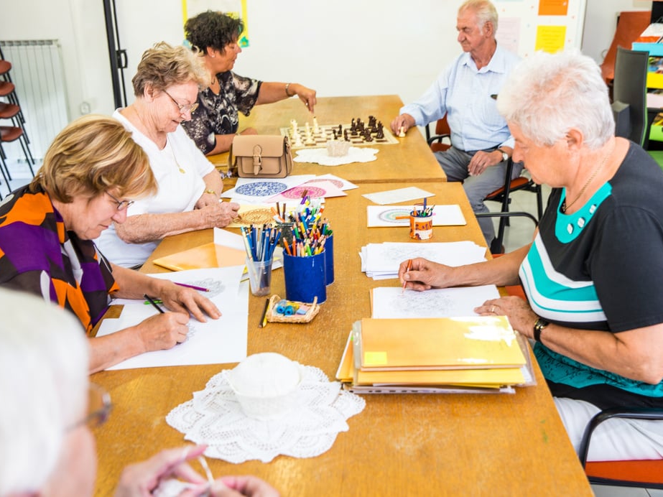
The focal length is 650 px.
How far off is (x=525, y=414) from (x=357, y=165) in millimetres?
1853

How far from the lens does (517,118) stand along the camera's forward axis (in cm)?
153

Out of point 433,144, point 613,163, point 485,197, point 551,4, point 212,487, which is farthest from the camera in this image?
point 551,4

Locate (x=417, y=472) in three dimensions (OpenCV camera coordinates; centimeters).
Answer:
(14, 36, 106)

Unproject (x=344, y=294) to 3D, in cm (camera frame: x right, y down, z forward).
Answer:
(3, 12, 169)

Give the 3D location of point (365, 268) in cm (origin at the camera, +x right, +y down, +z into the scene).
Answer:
(10, 6, 181)

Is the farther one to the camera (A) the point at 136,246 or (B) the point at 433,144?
(B) the point at 433,144

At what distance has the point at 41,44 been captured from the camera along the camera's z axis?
5535mm

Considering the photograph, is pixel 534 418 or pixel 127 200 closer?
pixel 534 418

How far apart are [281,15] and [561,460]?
16.8 feet

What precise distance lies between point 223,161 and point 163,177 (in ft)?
2.61

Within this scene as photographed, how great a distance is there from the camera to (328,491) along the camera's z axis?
3.37 ft

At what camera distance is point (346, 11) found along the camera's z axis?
5.57 m

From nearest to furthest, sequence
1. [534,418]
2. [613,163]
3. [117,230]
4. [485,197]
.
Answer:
[534,418] → [613,163] → [117,230] → [485,197]

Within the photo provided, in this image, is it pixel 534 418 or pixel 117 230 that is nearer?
pixel 534 418

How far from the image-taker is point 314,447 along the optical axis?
1118mm

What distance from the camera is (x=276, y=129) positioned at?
3653 mm

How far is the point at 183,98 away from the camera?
2.37 m

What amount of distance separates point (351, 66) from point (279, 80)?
65 cm

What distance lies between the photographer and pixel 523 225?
4.55 m

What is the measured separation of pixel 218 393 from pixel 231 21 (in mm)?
2518

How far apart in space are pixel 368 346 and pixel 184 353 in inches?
16.4

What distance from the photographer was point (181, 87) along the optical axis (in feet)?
7.75
